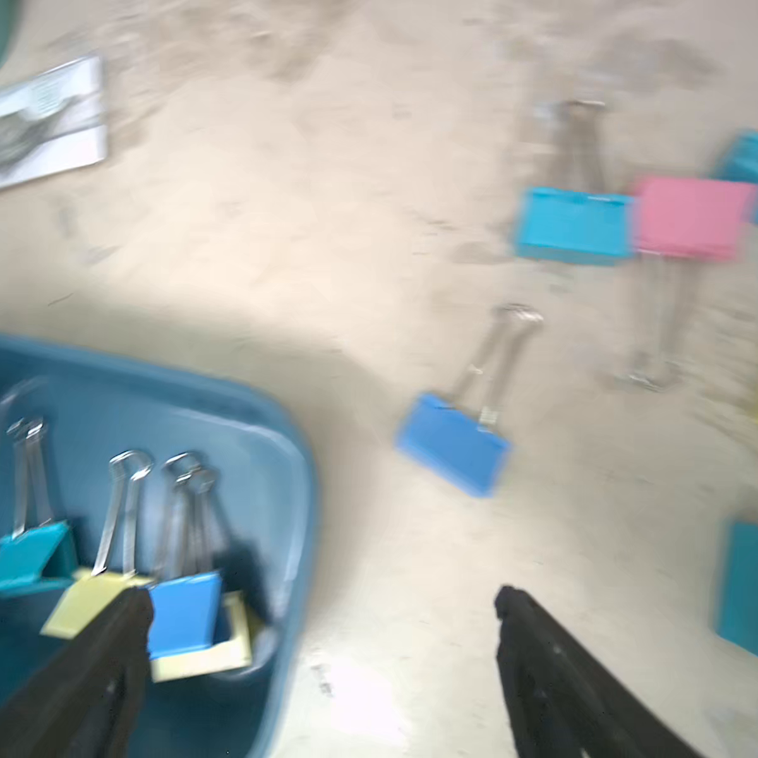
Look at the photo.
Input: Tapping the pink clip at (691, 214) on its left side as the camera sees it: will that move the pink clip at (691, 214) away from the blue binder clip at (573, 227)?
A. yes
B. no
Output: A. yes
Input: In the camera's view, should the gripper head left or right to get from the blue binder clip at (573, 227) to the pink clip at (691, 214)?
A. left
B. right
Output: B. right
